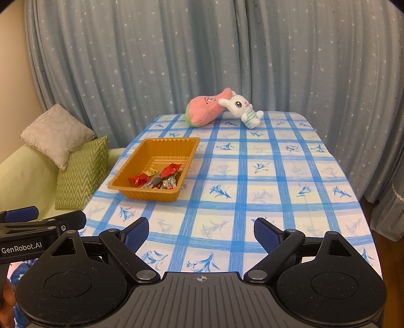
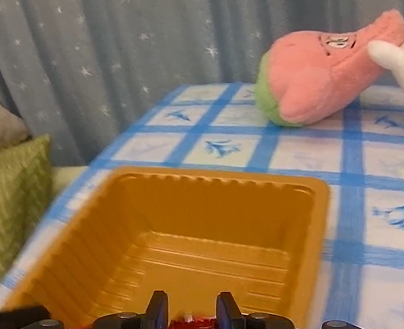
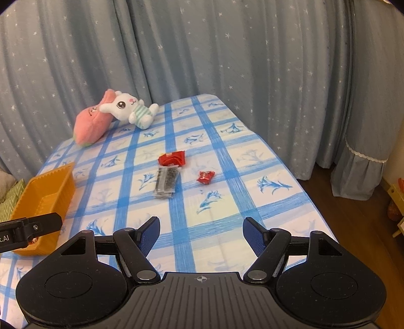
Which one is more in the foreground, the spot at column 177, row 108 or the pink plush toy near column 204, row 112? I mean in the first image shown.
The pink plush toy near column 204, row 112.
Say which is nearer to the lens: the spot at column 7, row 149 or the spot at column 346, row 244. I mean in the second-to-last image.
The spot at column 346, row 244.
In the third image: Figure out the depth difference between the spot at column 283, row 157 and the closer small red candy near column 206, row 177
0.854m.
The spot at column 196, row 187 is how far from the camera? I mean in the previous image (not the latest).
0.321m.
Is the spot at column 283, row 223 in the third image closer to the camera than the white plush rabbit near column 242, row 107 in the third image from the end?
Yes.
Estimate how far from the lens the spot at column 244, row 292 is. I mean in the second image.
0.276m.
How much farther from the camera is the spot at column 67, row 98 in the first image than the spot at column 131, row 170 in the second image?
0.750m.
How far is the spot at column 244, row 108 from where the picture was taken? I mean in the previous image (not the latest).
0.589m.
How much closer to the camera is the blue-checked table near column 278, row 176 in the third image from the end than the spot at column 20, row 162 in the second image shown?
0.308m.
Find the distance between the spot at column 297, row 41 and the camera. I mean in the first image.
0.732m.
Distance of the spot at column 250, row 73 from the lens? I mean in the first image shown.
0.885m.
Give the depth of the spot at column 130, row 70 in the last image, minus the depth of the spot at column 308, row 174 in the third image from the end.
0.170m.
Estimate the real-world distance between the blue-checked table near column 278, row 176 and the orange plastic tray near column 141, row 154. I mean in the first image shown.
0.448m.
